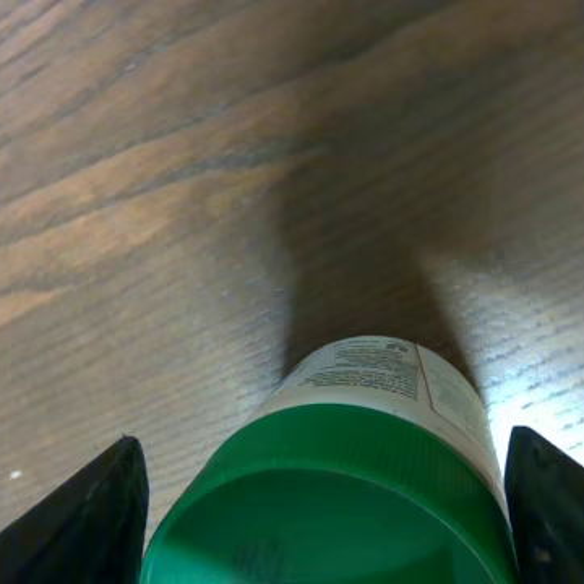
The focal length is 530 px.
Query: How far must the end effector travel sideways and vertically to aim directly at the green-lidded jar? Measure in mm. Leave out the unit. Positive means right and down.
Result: [10, -14]
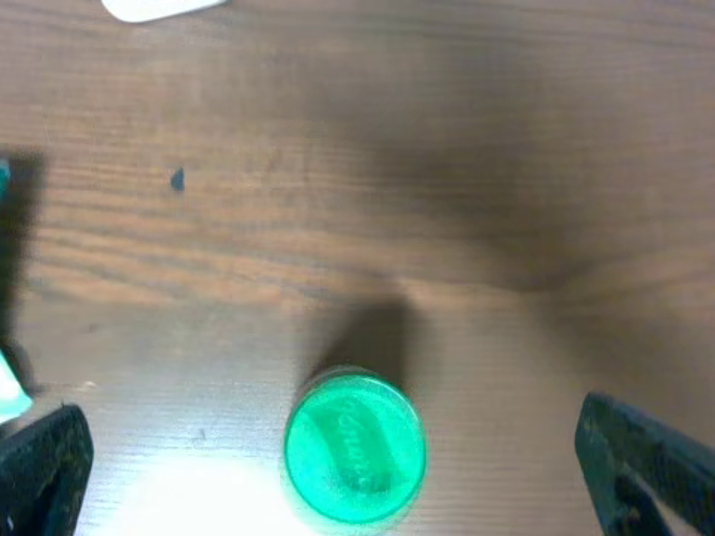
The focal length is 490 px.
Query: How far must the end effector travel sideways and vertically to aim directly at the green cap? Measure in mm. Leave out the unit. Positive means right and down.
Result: [13, 79]
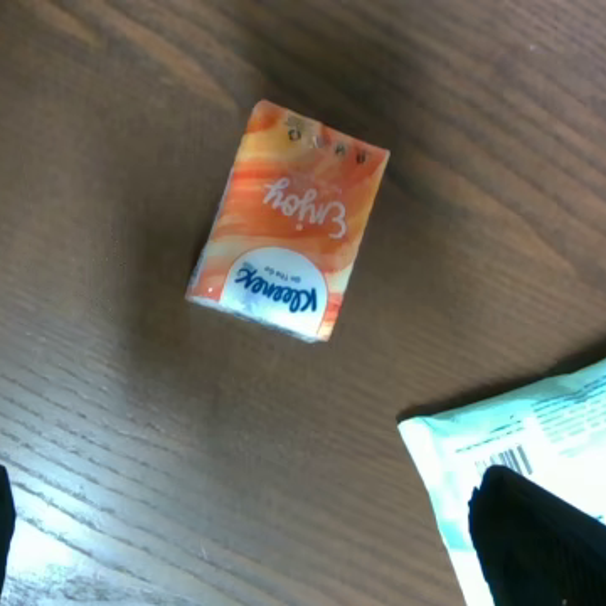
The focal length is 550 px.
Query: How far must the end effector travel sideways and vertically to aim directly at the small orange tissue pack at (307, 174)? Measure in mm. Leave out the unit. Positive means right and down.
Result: [25, -28]
